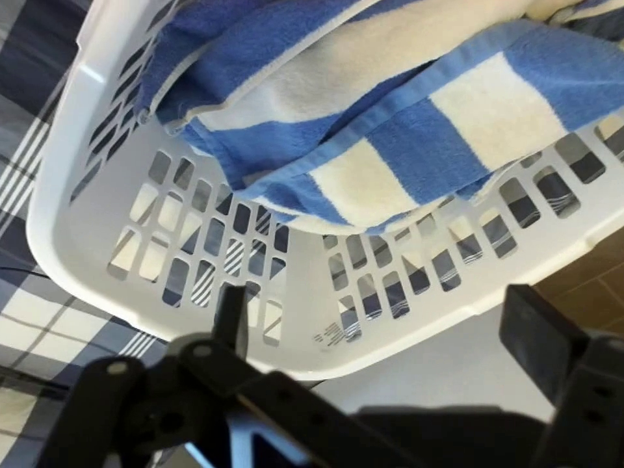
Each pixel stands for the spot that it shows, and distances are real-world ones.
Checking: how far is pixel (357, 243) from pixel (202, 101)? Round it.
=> ~33 centimetres
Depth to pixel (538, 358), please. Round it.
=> ~14 centimetres
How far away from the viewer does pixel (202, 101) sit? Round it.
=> ~35 centimetres
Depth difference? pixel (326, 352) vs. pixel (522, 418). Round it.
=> ~48 centimetres
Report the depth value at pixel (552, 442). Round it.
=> ~8 centimetres
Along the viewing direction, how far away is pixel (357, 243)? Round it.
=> ~63 centimetres
